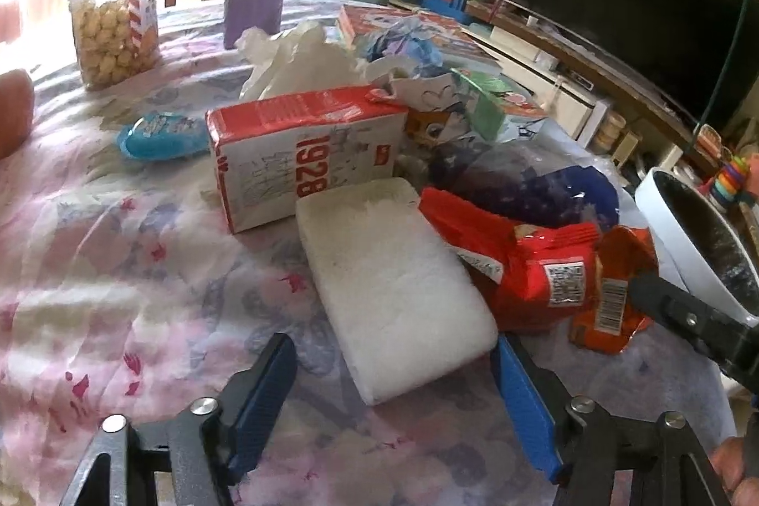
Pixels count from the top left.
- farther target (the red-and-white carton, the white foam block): red-and-white carton
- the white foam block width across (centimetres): 5.7
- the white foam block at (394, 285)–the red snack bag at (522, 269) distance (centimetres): 5.1
